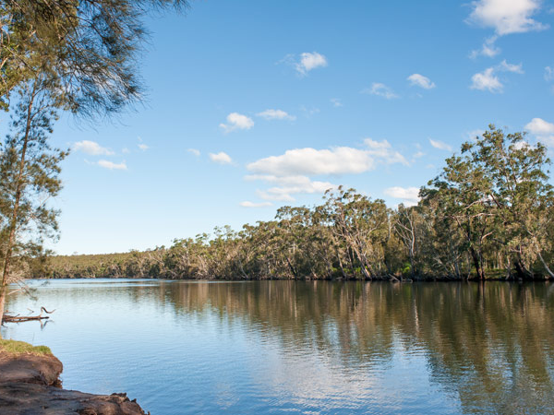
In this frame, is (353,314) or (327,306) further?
(327,306)

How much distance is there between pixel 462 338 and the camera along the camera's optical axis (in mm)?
21188

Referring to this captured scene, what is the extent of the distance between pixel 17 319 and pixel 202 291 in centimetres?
3538

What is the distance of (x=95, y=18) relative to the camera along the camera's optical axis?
7.04 metres

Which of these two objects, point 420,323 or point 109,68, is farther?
point 420,323

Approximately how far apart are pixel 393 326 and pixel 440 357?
8041mm

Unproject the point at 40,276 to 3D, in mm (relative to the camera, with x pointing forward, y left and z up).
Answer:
(22816, 12621, -3668)

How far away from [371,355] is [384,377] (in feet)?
11.1

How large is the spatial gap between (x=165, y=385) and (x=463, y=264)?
223 ft

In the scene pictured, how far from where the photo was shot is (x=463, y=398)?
12644 millimetres

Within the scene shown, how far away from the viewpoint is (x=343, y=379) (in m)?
14.9

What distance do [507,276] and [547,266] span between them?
18.6 feet

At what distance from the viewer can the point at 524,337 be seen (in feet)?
67.7

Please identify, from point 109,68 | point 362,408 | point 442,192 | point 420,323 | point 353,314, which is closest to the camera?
point 109,68

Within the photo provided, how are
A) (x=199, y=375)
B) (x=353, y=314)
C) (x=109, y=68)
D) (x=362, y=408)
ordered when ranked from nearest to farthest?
(x=109, y=68) → (x=362, y=408) → (x=199, y=375) → (x=353, y=314)

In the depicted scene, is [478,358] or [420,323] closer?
[478,358]

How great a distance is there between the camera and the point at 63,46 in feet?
24.1

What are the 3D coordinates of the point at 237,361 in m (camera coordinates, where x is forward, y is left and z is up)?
(18.17, 1.64, -6.37)

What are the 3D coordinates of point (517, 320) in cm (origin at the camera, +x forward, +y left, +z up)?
(2594, -1369, -646)

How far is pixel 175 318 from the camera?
108ft

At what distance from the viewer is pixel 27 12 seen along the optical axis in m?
6.79

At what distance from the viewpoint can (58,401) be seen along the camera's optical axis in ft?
27.8

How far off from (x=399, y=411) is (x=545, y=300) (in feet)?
99.9
